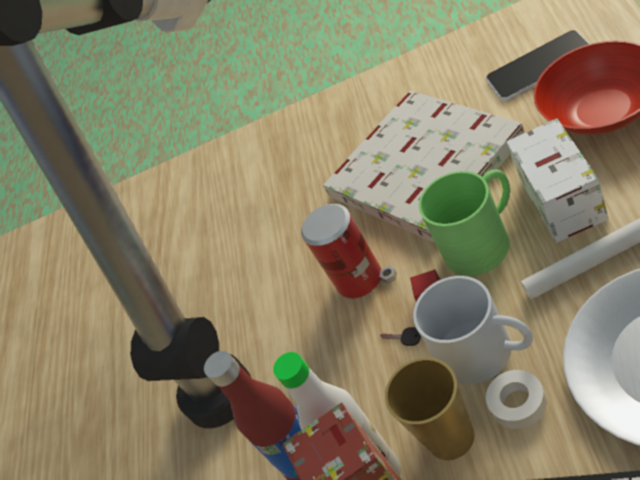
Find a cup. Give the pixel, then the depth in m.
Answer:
(426,399), 0.948 m

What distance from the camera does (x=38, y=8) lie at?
84.3 cm

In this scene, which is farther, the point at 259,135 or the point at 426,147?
the point at 259,135

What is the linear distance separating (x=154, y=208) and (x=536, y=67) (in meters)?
0.648

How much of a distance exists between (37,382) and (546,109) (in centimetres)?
83.0

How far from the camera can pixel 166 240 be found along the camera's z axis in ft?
4.529

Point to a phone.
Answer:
(531, 66)

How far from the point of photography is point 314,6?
11.412 ft

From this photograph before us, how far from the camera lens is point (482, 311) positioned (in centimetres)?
101.7

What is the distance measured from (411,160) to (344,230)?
0.721ft

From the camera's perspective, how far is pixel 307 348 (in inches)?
44.13

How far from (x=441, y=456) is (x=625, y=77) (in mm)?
588

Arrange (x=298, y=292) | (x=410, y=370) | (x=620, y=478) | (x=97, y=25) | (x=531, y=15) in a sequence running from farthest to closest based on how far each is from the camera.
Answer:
(x=531, y=15) → (x=298, y=292) → (x=97, y=25) → (x=410, y=370) → (x=620, y=478)

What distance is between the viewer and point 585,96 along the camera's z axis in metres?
1.198

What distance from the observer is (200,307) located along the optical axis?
1.251m

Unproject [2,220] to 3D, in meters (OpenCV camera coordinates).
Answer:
(-1.245, -0.076, 3.415)

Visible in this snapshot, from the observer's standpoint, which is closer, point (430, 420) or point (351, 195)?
point (430, 420)

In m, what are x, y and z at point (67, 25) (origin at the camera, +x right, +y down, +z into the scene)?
(-0.275, -0.233, 0.947)

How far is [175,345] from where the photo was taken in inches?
39.73
